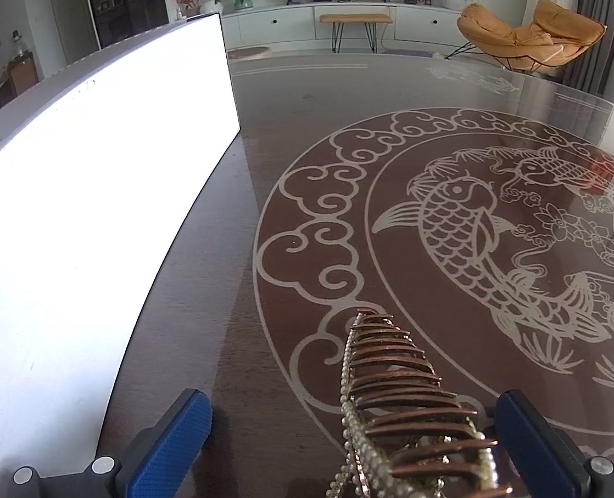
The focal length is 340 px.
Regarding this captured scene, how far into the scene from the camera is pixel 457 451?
6.2 cm

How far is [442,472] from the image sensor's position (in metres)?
0.06

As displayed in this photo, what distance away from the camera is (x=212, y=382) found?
11.8 cm

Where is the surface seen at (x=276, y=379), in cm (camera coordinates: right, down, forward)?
(-1.2, 4.7, 11.6)

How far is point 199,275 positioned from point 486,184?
170 millimetres

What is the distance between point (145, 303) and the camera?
0.490 ft

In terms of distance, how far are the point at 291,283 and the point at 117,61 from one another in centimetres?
13.1

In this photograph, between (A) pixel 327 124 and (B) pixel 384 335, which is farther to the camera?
(A) pixel 327 124

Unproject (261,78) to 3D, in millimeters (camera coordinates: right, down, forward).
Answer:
(-58, -201, 360)

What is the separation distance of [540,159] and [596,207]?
5.7cm

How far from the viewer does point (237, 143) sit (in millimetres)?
243

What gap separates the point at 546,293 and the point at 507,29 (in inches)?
83.61

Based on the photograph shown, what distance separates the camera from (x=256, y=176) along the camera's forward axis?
0.21 metres

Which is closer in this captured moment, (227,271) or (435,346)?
(435,346)

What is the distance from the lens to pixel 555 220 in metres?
0.16

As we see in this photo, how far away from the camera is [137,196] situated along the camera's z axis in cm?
14.8

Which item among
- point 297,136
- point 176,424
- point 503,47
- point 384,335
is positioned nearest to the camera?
point 176,424

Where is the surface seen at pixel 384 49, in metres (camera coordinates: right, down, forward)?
(0.527, -1.544, 2.207)

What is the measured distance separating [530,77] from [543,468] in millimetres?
503

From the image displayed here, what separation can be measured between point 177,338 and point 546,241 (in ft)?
0.62

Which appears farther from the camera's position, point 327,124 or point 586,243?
point 327,124

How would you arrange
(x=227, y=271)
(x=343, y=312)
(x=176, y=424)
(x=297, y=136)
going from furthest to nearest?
(x=297, y=136), (x=227, y=271), (x=343, y=312), (x=176, y=424)

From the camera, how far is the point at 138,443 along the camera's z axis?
0.07 m
